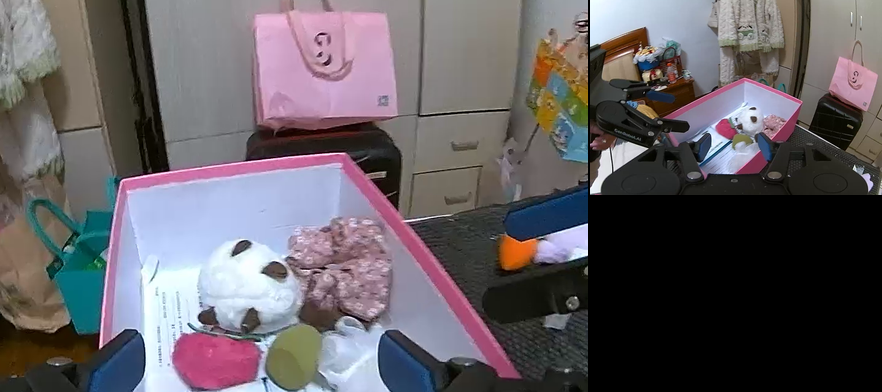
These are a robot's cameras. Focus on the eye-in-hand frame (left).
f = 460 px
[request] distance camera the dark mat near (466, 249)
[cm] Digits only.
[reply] 45.6
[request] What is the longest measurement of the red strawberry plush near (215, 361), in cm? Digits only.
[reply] 6.2
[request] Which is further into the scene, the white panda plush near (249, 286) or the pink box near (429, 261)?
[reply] white panda plush
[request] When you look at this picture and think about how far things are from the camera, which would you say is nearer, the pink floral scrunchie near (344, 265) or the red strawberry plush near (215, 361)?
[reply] red strawberry plush
